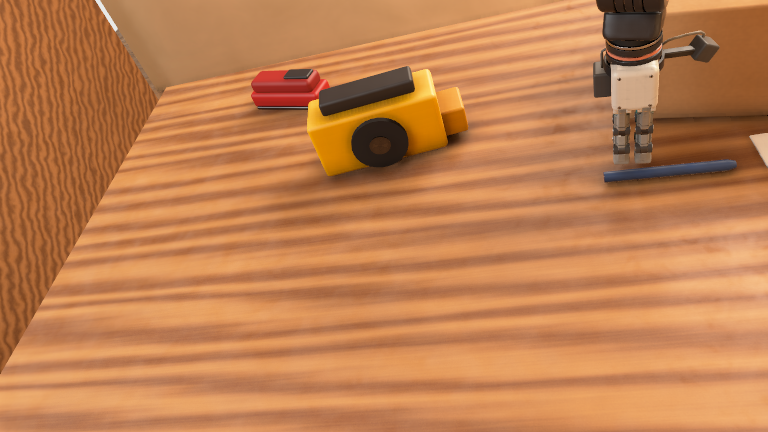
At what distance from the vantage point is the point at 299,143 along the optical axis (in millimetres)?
1156

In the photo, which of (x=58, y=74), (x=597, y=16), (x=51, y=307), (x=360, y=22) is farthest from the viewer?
(x=360, y=22)

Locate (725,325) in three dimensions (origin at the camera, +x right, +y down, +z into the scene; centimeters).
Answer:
(38.3, 12.3, 67.0)

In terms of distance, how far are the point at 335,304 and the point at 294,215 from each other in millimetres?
221

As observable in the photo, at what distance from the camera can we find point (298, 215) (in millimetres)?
1005

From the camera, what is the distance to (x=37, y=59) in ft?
7.494

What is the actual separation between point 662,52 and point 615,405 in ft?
1.377

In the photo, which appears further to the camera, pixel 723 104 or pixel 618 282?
pixel 723 104

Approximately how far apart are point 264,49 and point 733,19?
2.525 metres

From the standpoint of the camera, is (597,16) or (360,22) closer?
(597,16)

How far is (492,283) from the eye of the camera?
0.798 metres

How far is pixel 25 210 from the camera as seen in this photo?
213.0cm

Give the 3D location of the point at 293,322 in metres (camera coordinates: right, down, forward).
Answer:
(-0.128, 0.151, 0.844)

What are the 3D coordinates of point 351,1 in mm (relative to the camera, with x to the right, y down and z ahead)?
(-152, -1004, 2791)

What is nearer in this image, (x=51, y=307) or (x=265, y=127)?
(x=51, y=307)

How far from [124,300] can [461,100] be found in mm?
647

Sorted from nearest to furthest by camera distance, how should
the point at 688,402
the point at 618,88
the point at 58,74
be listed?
the point at 688,402, the point at 618,88, the point at 58,74

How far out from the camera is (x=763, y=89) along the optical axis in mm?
845

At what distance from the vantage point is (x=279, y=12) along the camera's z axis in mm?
2856

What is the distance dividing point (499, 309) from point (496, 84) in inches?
20.06

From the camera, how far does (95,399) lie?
0.844 meters

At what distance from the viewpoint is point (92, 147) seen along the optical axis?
2509 millimetres

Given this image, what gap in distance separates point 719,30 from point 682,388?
1.589ft
